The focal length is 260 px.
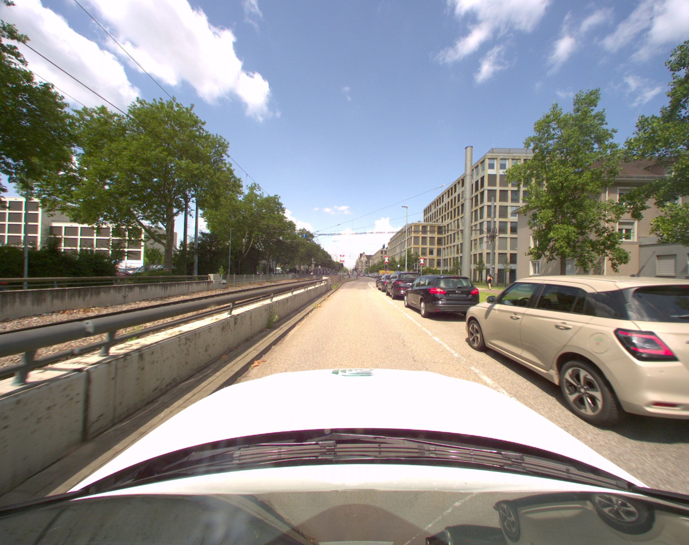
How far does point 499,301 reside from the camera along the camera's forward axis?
458 cm

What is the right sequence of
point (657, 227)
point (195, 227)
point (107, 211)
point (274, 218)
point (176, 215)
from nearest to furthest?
1. point (657, 227)
2. point (107, 211)
3. point (176, 215)
4. point (195, 227)
5. point (274, 218)

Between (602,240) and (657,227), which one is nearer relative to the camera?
(657,227)

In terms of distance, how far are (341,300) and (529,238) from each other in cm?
2891

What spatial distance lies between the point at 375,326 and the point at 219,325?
13.9 feet

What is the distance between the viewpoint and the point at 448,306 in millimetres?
8035

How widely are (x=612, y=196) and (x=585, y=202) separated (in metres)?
6.26

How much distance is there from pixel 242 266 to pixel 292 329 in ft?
156

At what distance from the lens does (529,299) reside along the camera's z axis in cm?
371

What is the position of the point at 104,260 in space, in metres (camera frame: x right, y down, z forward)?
(-21.01, -0.87, 22.08)

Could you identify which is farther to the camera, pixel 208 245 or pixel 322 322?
pixel 208 245

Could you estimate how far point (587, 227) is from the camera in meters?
20.6

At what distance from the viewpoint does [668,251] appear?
66.2 feet

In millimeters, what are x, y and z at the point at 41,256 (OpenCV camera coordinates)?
(-21129, -986, 17711)

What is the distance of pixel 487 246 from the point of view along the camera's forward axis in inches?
2387

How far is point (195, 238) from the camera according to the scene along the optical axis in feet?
118

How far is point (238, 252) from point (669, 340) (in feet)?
177

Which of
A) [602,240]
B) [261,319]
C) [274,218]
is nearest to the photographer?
[261,319]

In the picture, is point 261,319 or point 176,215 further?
point 176,215

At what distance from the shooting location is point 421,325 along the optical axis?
7291 millimetres

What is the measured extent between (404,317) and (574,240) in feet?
75.6

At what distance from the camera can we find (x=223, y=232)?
4497 cm

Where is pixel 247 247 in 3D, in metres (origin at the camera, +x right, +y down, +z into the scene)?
(-20.71, -4.78, 52.67)
